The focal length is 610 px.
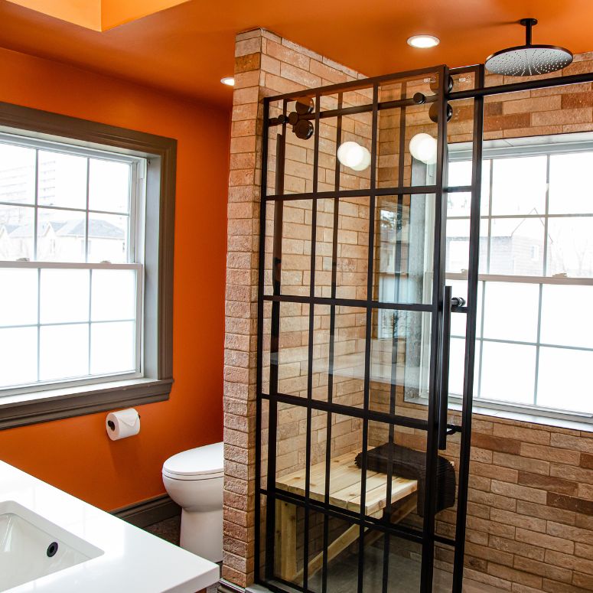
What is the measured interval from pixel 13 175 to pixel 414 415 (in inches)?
89.9

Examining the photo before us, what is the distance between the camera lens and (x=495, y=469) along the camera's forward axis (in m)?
2.85

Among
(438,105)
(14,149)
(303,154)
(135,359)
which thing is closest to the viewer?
(438,105)

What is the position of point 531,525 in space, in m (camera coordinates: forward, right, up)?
(2.75, 1.06, -1.03)

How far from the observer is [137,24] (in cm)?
253

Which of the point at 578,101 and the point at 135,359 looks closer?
the point at 578,101

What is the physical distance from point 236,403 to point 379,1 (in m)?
1.68

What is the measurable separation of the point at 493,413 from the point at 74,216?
7.85 feet

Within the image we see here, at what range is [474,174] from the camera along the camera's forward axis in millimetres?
2098

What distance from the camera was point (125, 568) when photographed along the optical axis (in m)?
1.34

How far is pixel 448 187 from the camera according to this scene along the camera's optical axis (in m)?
2.14

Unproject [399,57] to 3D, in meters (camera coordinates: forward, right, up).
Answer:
(2.79, 0.47, 1.10)

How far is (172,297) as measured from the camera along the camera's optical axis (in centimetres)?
364

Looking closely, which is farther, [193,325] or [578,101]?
[193,325]

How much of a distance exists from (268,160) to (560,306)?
1503mm

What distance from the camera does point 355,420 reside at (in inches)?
92.8

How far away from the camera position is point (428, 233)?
2164 mm

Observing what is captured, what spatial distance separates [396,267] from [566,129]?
114cm

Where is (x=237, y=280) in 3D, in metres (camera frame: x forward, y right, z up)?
(2.62, -0.25, 0.07)

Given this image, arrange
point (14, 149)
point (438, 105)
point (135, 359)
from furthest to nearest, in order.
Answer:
point (135, 359) → point (14, 149) → point (438, 105)

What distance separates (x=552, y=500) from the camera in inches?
106

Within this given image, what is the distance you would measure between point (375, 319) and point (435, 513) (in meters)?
0.72
